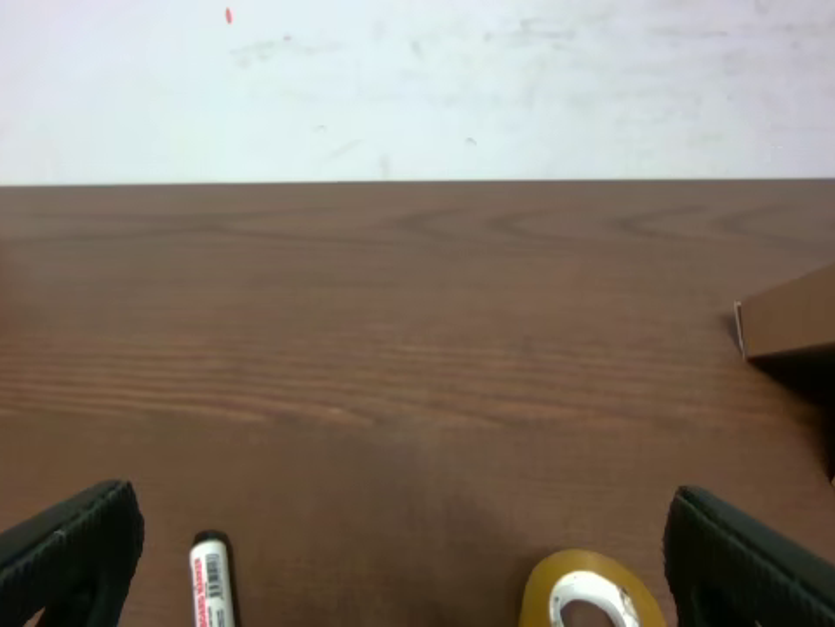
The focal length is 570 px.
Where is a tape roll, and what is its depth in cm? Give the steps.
Pixel: (576, 575)
Opposite edges: (526, 587), (646, 587)
Span in pixels = 646 - 526 = 120 px
True span ≈ 4.7 cm
Distance from the camera = focal length * true span / span in pixels = 570 * 4.7 / 120 = 22.3 cm
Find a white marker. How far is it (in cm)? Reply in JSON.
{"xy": [209, 558], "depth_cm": 25.0}
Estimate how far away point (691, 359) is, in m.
0.362
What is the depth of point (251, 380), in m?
0.366
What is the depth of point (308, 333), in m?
0.404
